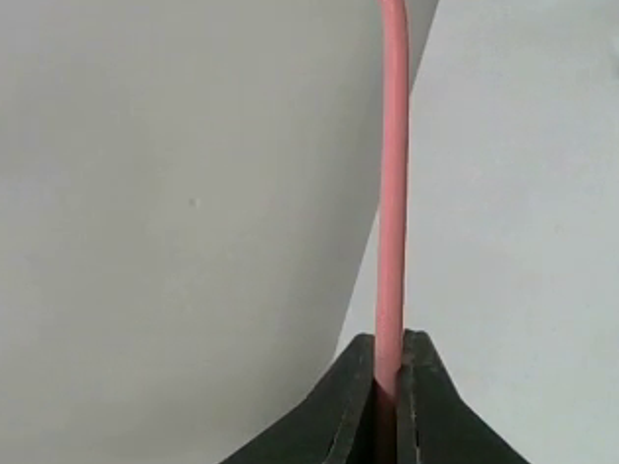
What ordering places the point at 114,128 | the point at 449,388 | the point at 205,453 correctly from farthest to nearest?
1. the point at 205,453
2. the point at 114,128
3. the point at 449,388

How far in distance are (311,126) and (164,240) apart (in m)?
0.195

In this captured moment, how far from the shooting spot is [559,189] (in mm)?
579

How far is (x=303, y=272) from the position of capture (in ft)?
2.840

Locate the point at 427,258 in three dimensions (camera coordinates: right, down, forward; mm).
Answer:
(109, 24, 707)

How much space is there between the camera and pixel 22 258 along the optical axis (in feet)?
2.436

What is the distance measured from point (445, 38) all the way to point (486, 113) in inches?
5.12

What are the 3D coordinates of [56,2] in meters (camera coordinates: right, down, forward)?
(-0.220, -0.201, 0.722)

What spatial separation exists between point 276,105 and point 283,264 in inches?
6.69

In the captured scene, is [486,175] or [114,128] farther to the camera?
[114,128]

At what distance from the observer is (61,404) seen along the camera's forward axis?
778mm

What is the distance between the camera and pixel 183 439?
2.750 feet

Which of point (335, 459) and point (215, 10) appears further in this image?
point (215, 10)

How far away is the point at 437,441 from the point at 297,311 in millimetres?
784

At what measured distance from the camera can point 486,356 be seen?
0.605 meters

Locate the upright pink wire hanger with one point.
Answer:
[393,164]

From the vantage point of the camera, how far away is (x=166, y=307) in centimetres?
80.7

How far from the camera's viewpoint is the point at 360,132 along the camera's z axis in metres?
0.869
